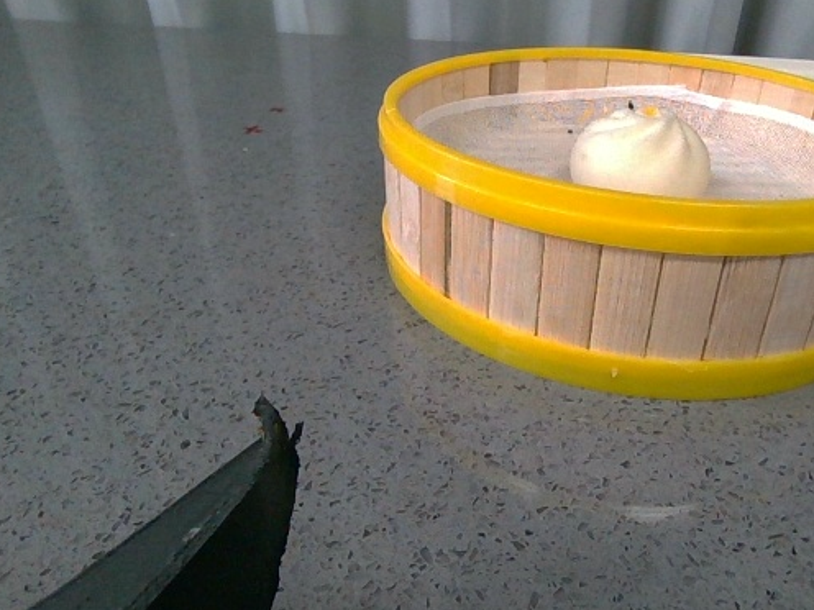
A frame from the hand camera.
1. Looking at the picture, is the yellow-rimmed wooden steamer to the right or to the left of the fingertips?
right
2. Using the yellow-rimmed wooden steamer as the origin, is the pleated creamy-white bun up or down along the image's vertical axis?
up
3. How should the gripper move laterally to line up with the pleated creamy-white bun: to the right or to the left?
right
